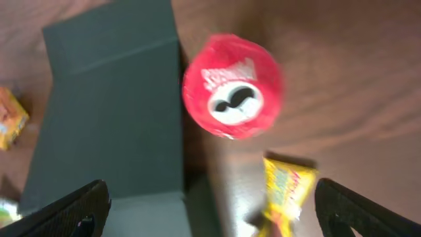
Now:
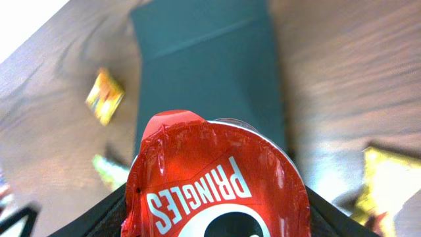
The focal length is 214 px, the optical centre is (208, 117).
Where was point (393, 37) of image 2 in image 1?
hidden
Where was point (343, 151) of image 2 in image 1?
[247, 165]
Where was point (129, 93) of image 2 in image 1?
[37, 115]
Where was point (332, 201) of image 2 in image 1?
[242, 218]
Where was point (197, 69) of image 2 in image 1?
[108, 87]
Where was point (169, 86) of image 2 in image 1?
[77, 104]
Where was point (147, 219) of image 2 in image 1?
moved
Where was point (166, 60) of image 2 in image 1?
[78, 78]
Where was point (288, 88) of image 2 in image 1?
hidden
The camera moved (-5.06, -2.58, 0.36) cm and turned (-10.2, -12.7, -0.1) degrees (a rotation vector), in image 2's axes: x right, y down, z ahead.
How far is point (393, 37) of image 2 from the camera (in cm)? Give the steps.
In image 1: hidden, so can't triangulate
Depth by eye: about 19.8 cm
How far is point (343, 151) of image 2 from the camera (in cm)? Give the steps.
In image 1: (247, 165)
Lens distortion: small
Corrected for the turn = (247, 165) rotated by (10.2, 12.7, 0.1) degrees = (297, 128)
Disparity in x = 297 - 343 = -46 px
Pixels from centre = 297 - 208 = 89 px
Depth = (focal length * move right - pixels from centre * move ahead) / disparity = (214 * (-5.06) - 89 * 0.36) / (-46) = (-1082.84 - 32.04) / (-46) = -1114.88 / (-46) = 24.2 cm
